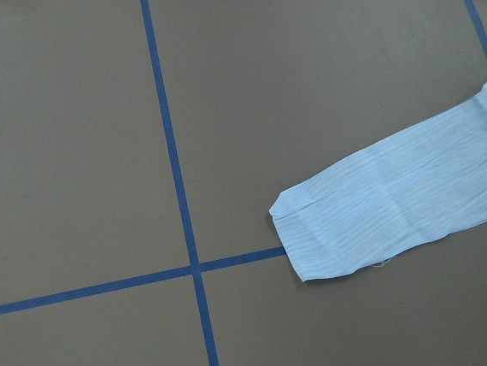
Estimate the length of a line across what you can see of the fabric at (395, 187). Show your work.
Physical size ≈ 12.3 cm
Edge pixels: (373, 144), (424, 242)
Apparent size = √((424 − 373)² + (242 − 144)²) = 110 px
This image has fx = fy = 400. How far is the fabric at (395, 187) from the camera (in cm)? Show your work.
Distance = focal length × physical size / apparent size = 400 × 12.3 / 110 = 44.7 cm
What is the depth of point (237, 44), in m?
0.494
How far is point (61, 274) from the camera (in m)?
0.447
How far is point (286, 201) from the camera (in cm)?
44.8
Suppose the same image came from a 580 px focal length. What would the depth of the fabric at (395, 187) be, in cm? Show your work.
Distance = focal length × physical size / apparent size = 580 × 12.3 / 110 = 64.9 cm
